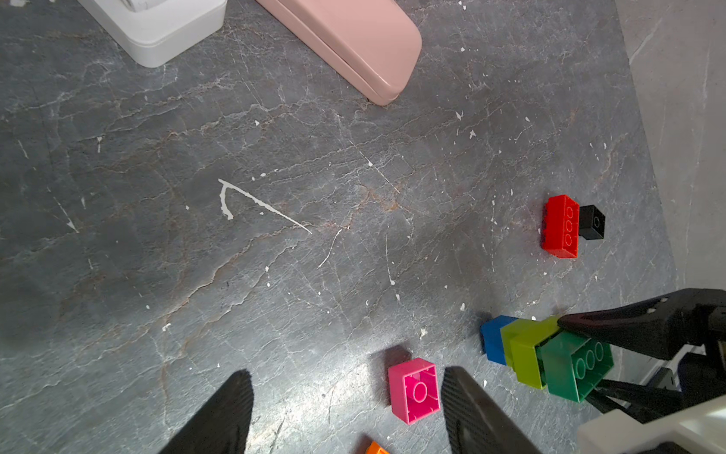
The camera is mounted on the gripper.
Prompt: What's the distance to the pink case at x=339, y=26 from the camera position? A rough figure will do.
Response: Approximately 8 inches

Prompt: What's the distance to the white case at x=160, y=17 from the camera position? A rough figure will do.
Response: Approximately 6 inches

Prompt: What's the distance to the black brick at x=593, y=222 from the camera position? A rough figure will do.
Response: Approximately 15 inches

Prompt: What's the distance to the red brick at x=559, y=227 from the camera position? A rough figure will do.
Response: Approximately 14 inches

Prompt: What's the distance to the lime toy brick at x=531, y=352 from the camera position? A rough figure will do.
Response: Approximately 9 inches

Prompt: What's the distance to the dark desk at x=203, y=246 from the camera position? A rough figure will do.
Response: Approximately 7 inches

